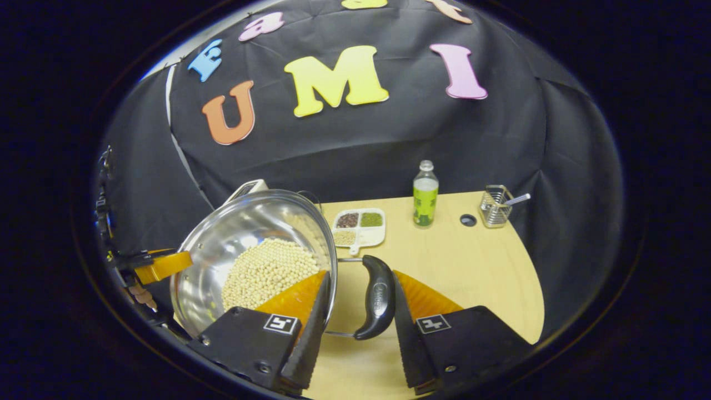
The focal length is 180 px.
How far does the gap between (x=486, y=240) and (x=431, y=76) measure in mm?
632

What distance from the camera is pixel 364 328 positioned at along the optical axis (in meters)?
0.091

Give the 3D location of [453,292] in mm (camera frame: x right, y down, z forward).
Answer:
(210, 218, 306)

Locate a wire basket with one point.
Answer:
(496, 206)

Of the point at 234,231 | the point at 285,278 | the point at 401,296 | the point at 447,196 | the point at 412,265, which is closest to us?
the point at 401,296

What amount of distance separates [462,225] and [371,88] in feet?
1.953

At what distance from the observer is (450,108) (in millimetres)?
499

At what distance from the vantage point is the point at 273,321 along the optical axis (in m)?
0.063

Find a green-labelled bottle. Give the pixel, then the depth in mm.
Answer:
[426,195], 411 mm

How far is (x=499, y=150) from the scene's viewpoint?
54.7 centimetres

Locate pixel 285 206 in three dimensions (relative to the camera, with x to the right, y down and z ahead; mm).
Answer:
(-96, 4, 226)

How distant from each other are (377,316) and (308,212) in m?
0.148

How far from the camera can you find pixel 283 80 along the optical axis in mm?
476

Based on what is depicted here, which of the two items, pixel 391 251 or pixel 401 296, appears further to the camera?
pixel 391 251

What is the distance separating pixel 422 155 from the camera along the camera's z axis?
2.080ft

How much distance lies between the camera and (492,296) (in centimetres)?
25.8

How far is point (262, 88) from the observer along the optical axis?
47.7 cm

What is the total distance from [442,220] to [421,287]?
439mm

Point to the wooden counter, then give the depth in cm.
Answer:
(472,266), 34.2 cm

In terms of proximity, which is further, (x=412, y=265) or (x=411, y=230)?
(x=411, y=230)
